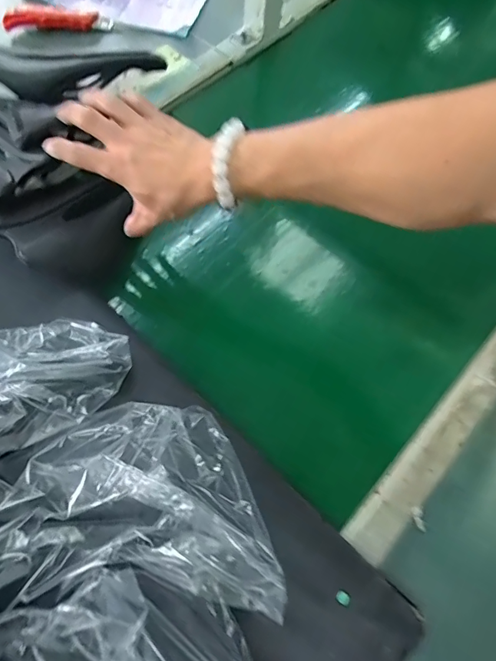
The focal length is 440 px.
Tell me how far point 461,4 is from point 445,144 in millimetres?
1394

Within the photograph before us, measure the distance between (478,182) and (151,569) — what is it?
1.093 feet

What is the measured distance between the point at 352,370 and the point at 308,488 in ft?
0.81

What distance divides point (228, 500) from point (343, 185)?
0.880 feet

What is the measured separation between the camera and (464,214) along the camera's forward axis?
10.50 inches

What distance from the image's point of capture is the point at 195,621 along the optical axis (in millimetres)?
315

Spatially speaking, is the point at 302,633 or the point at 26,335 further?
the point at 26,335

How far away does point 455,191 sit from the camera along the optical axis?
25.7 cm

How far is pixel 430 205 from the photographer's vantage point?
27.2cm

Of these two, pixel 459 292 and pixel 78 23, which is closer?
pixel 78 23

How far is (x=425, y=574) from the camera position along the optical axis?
40.3 cm

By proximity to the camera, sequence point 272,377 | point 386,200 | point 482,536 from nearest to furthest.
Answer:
point 386,200, point 482,536, point 272,377

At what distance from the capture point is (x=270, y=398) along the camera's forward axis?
0.81 m

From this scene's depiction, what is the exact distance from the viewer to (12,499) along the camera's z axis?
337mm

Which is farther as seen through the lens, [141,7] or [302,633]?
[141,7]

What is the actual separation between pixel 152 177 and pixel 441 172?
0.21 m

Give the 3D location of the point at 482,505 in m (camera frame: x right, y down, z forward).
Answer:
(0.221, 0.165, 0.422)

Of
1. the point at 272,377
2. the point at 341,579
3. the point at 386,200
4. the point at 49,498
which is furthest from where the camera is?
the point at 272,377

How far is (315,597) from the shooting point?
360 millimetres

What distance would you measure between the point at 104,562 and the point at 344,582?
194 millimetres

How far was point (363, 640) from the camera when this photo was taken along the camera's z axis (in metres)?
0.35

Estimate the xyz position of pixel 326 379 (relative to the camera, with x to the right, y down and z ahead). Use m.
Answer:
(0.138, 0.088, 0.791)

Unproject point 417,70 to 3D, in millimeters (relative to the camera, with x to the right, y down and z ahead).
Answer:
(590, -907, 1550)
